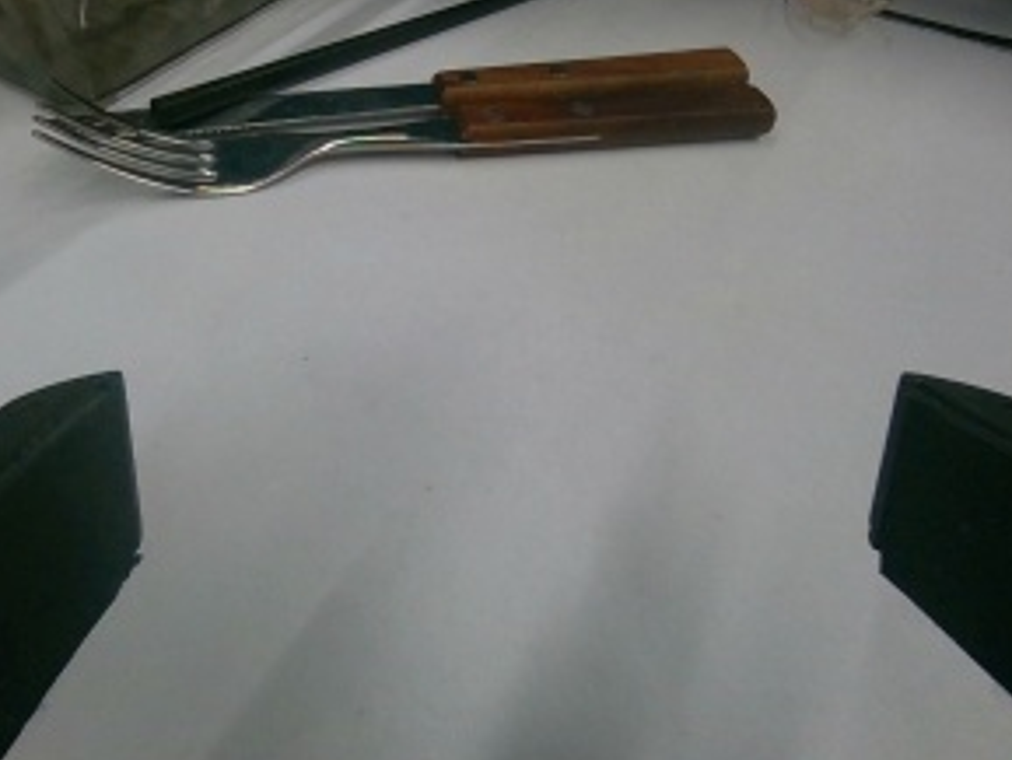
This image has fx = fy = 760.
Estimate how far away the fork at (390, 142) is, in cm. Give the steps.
Real size ≈ 19.2 cm
Endpoints: (79, 154), (765, 129)
Size in the image = √((765 − 79)² + (154 − 129)²) = 686 px
Distance = focal length × real size / size in the image = 760 × 19.2 / 686 = 21.3 cm
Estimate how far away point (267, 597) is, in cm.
13.3
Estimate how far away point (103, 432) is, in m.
0.082
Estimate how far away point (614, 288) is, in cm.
18.9
